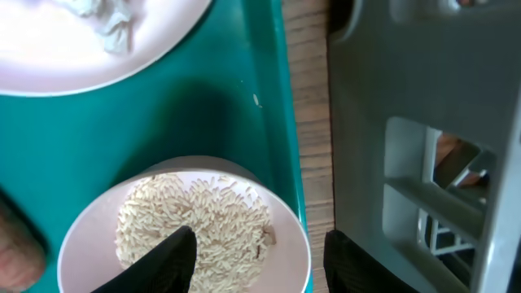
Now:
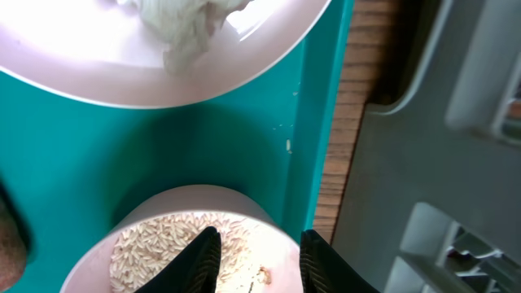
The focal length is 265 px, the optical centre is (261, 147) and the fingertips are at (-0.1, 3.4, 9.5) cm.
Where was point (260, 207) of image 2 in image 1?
[248, 170]
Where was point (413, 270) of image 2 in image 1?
[403, 195]
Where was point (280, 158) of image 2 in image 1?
[252, 112]
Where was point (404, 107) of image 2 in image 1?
[357, 23]
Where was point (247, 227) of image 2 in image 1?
[238, 191]
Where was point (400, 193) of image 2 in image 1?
[373, 116]
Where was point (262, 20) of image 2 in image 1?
out of view
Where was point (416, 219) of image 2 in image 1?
[391, 136]
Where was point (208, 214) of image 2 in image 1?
[196, 185]
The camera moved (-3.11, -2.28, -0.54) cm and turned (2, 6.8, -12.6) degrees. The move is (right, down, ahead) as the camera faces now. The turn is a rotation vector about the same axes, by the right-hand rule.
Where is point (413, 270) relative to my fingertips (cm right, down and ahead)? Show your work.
Match in image 1: (403, 195)
Lens distortion: small
Corrected for the turn = (403, 195) rotated by (-2, -6.8, 12.6) degrees = (352, 227)
Parallax in x = 352 - 413 = -61 px
Pixels from centre = 352 - 261 = 91 px
Depth = (focal length × move right - pixels from centre × move ahead) / parallax = (265 × (-3.11) - 91 × (-0.54)) / (-61) = (-824.15 - (-49.14)) / (-61) = -775.01 / (-61) = 12.7 cm
Right of the camera = (x - centre x) × depth / focal length = (413 - 261) × 12.7 / 265 = 7.3 cm
Down from the camera = (y - centre y) × depth / focal length = (270 - 147) × 12.7 / 265 = 5.9 cm
From the fingertips = (right, down, depth) - fingertips = (7.3, 5.9, 12.7) - (-0.1, 3.4, 9.5) = (7.4, 2.5, 3.2) cm
Between the fingers? no
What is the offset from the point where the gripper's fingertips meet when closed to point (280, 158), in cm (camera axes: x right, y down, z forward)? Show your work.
Match in image 1: (252, 112)
Lens distortion: small
Corrected for the turn = (252, 112) rotated by (-2, -6.8, 12.6) degrees = (228, 116)
Parallax in x = 228 - 280 = -52 px
Pixels from centre = 228 - 261 = -33 px
Depth = (focal length × move right - pixels from centre × move ahead) / parallax = (265 × (-3.11) - (-33) × (-0.54)) / (-52) = (-824.15 - 17.82) / (-52) = -841.97 / (-52) = 16.2 cm
Right of the camera = (x - centre x) × depth / focal length = (280 - 261) × 16.2 / 265 = 1.2 cm
Down from the camera = (y - centre y) × depth / focal length = (158 - 147) × 16.2 / 265 = 0.7 cm
From the fingertips = (right, down, depth) - fingertips = (1.2, 0.7, 16.2) - (-0.1, 3.4, 9.5) = (1.3, -2.7, 6.7) cm
Between the fingers? no
